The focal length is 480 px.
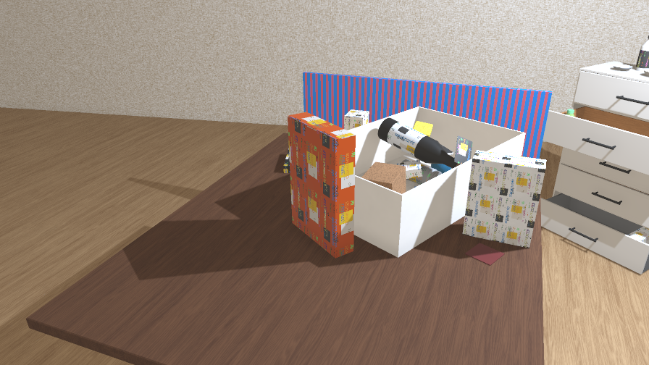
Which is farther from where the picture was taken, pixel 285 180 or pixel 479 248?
pixel 285 180

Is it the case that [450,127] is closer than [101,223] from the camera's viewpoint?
Yes

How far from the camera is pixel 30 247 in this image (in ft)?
7.905

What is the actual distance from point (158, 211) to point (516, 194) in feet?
6.972

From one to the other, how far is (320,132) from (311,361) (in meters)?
0.484

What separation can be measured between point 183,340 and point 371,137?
909mm

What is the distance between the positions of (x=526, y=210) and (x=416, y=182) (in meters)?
0.409

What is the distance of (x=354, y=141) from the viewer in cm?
106.7

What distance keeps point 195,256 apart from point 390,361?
0.553m

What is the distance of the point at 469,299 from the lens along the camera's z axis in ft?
3.357

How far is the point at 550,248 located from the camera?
2348 mm

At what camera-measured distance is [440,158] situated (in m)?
1.427

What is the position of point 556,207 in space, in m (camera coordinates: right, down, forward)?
(1.171, 0.126, 2.419)

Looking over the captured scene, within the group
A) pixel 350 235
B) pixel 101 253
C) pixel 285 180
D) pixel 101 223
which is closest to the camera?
pixel 350 235

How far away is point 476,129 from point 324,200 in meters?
0.700

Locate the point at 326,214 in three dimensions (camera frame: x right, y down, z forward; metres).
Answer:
(0.004, 0.075, 1.149)

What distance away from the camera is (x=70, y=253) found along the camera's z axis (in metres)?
2.358

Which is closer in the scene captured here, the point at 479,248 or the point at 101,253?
the point at 479,248

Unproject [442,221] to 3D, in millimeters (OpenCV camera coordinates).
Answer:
(311, 104, 1268)

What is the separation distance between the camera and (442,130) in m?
1.680

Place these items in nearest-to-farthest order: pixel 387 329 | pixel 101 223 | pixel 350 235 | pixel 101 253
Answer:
pixel 387 329 → pixel 350 235 → pixel 101 253 → pixel 101 223

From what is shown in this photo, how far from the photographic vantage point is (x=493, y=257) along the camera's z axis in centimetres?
116.0

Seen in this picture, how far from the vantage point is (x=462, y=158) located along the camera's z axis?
1392 millimetres
